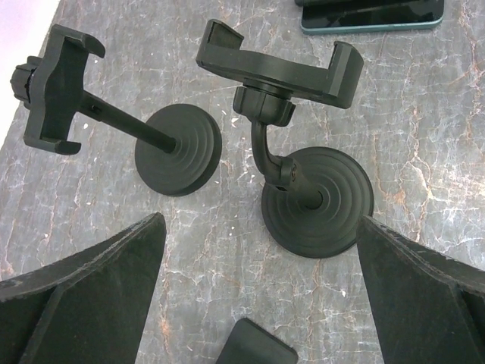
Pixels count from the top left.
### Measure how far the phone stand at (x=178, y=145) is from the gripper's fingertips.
25.9 cm

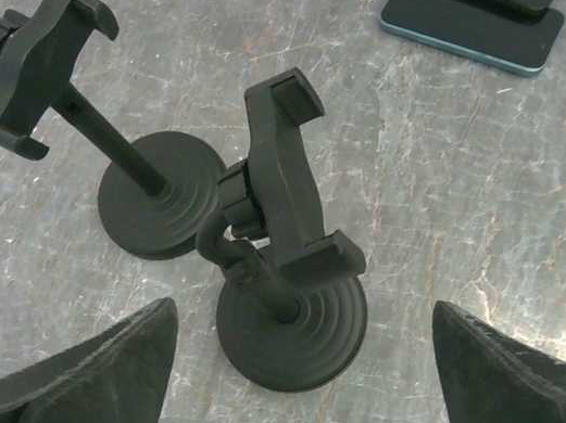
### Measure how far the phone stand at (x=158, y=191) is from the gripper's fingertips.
26.6 cm

